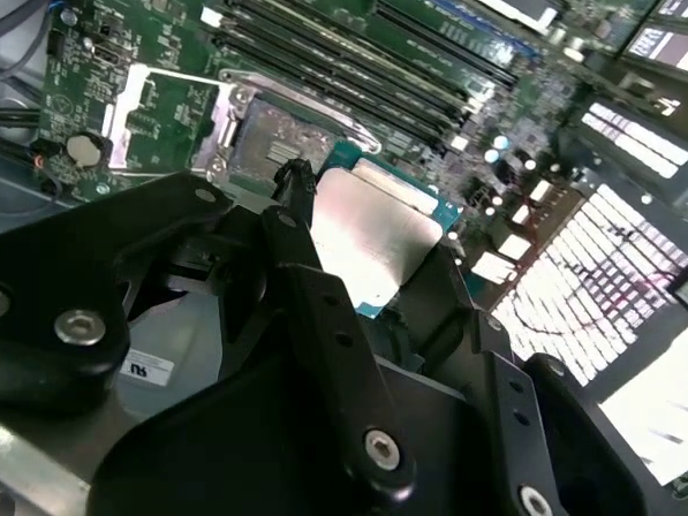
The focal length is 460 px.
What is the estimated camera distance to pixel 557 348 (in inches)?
9.30

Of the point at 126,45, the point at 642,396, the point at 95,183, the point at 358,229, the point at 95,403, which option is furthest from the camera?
the point at 95,183

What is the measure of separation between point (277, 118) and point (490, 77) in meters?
0.12

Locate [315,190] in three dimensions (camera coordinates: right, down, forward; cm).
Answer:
(-0.8, -2.0, 13.4)

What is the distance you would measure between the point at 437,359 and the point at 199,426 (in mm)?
76

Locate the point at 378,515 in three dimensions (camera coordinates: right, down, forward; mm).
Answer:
(4, 33, 59)

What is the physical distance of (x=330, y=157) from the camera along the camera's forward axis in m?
0.13

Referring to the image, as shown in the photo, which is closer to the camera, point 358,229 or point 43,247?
point 43,247

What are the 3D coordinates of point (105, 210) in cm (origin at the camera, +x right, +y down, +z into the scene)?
(-4.4, -0.9, 8.3)

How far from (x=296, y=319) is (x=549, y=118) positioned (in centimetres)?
25.1

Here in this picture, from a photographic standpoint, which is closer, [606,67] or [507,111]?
[606,67]

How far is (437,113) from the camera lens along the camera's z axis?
0.27 meters

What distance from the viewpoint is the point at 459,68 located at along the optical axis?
256mm

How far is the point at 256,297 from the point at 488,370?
0.173ft

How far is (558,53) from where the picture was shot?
19.1cm

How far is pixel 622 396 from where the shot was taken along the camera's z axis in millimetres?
182

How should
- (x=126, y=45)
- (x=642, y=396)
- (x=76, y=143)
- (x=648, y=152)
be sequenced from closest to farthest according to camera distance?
(x=642, y=396) < (x=648, y=152) < (x=126, y=45) < (x=76, y=143)

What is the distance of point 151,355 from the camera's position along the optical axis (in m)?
0.24

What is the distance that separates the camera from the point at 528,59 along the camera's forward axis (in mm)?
254

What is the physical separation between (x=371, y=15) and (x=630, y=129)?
0.14m

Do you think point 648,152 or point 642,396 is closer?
point 642,396

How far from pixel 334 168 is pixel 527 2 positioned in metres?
0.12

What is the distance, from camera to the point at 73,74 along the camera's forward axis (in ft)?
0.84
